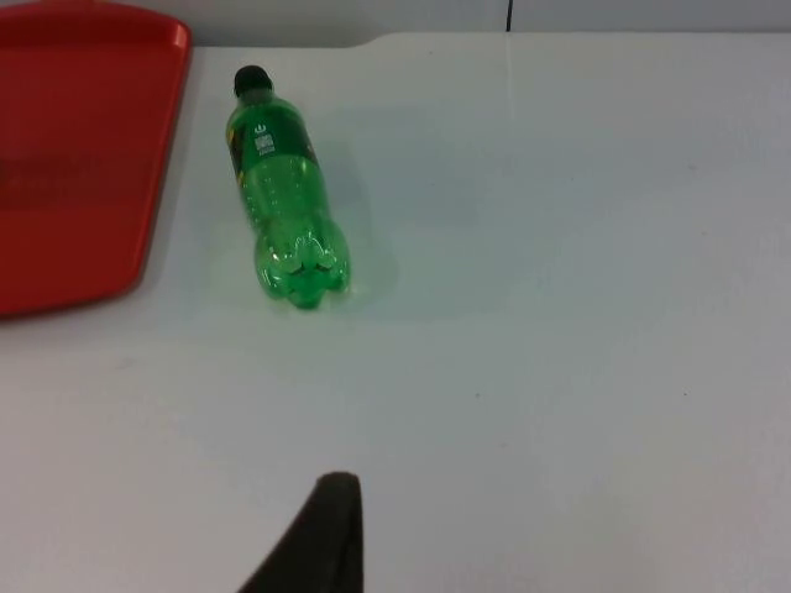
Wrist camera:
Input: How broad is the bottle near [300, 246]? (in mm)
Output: 56 mm
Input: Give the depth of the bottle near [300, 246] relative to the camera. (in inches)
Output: 18.8 in
